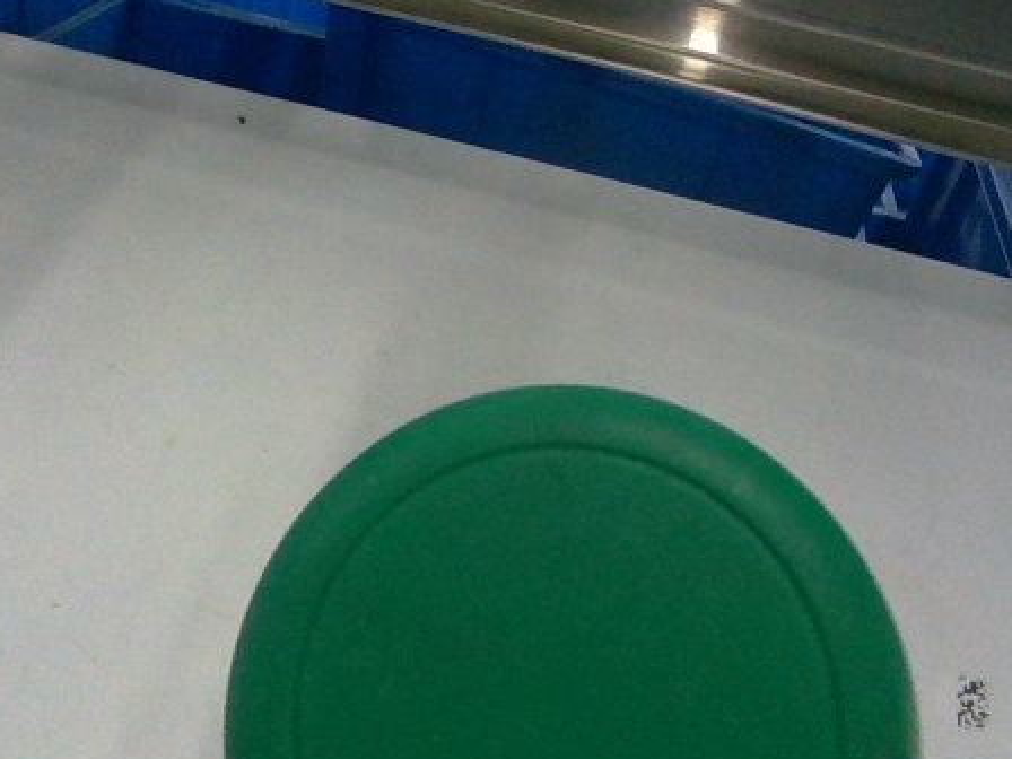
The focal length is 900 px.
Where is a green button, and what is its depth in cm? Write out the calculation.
Location: (577, 669)
Edges: (233, 661), (906, 661)
Size in the image = 906 - 233 = 673 px
Physical size ≈ 4.9 cm
Distance = focal length × physical size / size in the image = 900 × 4.9 / 673 = 6.6 cm
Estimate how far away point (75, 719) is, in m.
0.26
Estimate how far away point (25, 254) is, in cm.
38.0
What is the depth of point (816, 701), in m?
0.06
